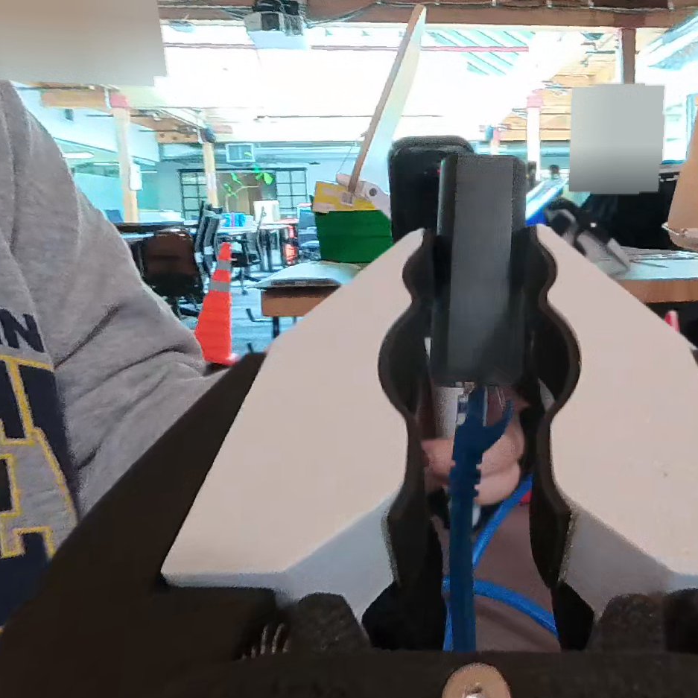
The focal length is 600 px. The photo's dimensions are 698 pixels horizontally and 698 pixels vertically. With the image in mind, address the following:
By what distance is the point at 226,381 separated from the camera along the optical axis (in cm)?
9.6

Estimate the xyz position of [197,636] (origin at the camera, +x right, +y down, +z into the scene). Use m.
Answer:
(-0.013, 0.027, 0.067)

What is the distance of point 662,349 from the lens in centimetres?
8.7

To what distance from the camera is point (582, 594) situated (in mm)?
75

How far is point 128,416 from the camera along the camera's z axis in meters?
0.421

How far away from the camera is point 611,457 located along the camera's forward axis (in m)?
0.073

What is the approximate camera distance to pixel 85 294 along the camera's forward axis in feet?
1.392

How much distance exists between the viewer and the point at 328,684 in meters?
0.056

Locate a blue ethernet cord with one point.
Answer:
(463,523)

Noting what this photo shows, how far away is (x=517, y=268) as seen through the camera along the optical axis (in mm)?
127
